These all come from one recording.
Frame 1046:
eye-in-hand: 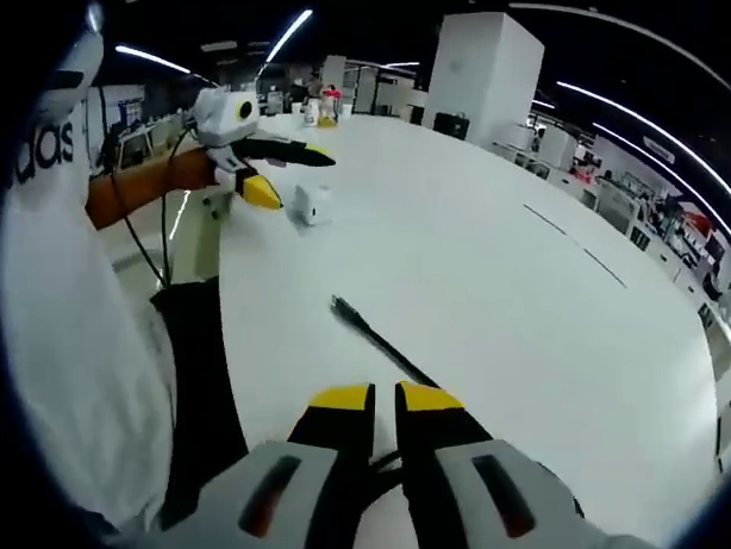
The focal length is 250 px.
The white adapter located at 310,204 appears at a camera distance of 26.2 centimeters.
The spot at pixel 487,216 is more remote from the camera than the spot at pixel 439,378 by 22.4 centimeters.
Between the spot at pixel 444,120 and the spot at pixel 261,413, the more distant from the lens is the spot at pixel 444,120.
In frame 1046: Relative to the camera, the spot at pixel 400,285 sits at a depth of 21.9 centimeters.
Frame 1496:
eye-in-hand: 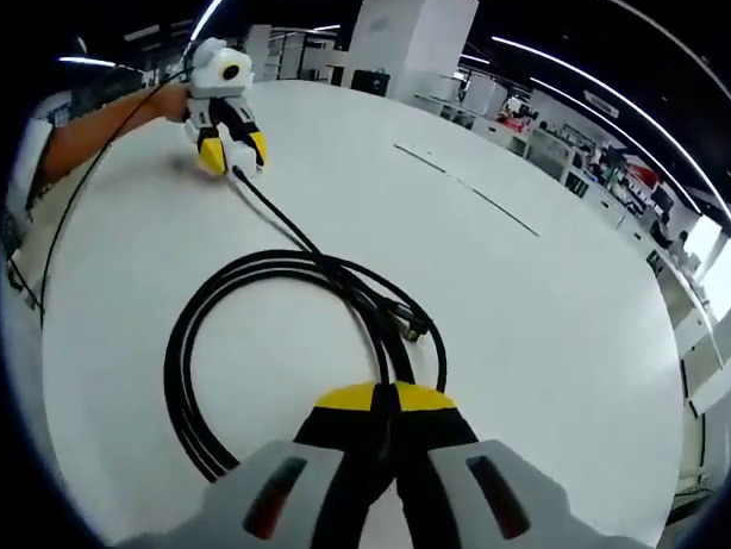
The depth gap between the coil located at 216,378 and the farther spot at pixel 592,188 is 119.1 centimeters.
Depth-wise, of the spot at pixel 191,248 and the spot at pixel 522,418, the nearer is the spot at pixel 522,418.
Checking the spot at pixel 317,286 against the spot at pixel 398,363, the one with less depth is the spot at pixel 398,363.
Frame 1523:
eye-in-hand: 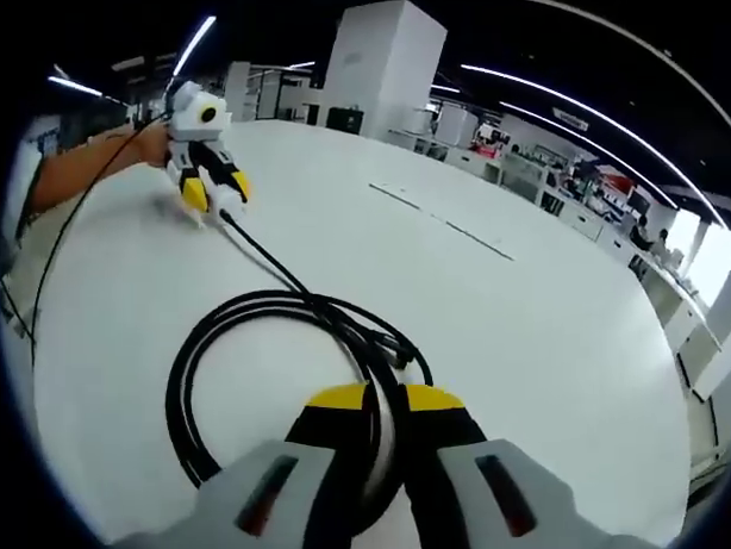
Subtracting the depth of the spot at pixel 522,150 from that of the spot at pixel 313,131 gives -368.6 centimeters.
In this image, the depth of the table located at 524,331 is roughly 20.4 centimeters.
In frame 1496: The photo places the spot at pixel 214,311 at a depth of 13.9 centimeters.
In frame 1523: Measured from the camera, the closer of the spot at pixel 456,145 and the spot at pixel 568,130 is the spot at pixel 456,145.
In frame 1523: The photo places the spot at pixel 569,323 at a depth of 22.4 centimeters.
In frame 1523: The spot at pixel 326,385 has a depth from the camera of 14.0 centimeters.
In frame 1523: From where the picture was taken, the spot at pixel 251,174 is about 42.9 centimeters away.
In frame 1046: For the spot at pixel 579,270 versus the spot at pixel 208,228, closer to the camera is the spot at pixel 579,270.
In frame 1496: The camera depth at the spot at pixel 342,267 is 17.6 centimeters.
